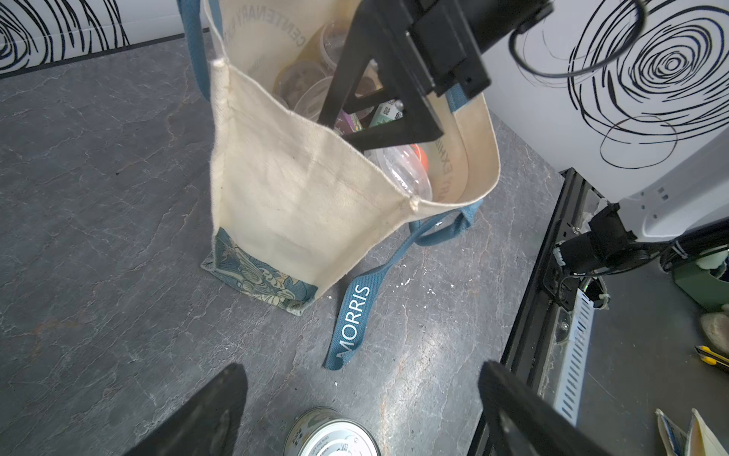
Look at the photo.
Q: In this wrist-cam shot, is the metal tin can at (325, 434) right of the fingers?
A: No.
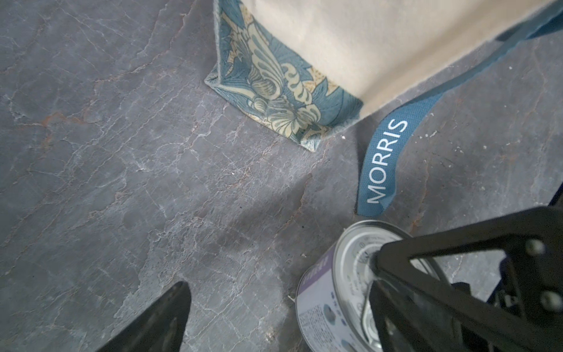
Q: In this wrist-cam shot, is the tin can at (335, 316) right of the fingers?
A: Yes.
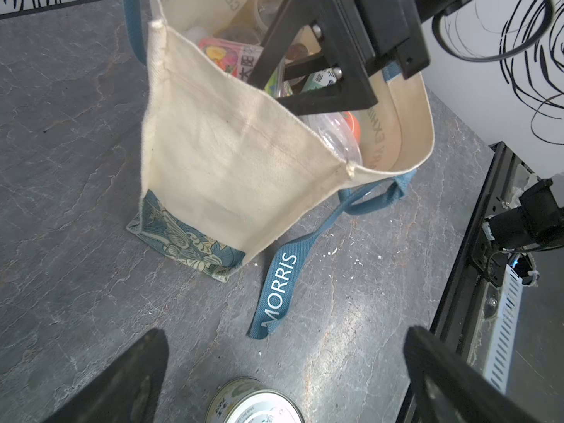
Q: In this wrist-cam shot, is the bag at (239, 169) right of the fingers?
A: No.
